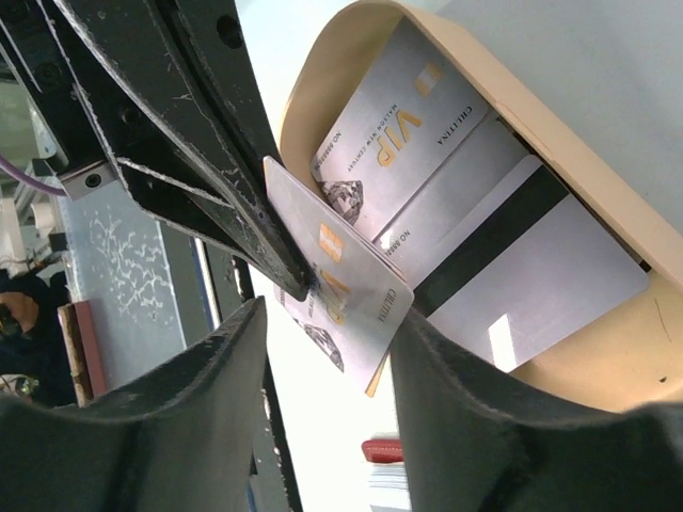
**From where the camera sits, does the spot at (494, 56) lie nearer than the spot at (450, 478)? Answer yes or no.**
No

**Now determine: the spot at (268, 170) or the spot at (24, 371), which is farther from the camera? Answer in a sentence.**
It would be the spot at (24, 371).

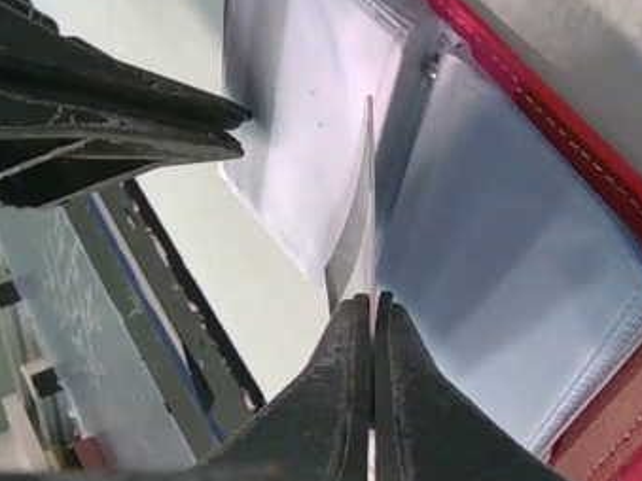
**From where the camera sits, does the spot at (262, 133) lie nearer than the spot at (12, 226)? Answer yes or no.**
Yes

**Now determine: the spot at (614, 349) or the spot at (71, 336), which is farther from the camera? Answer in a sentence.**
It would be the spot at (71, 336).

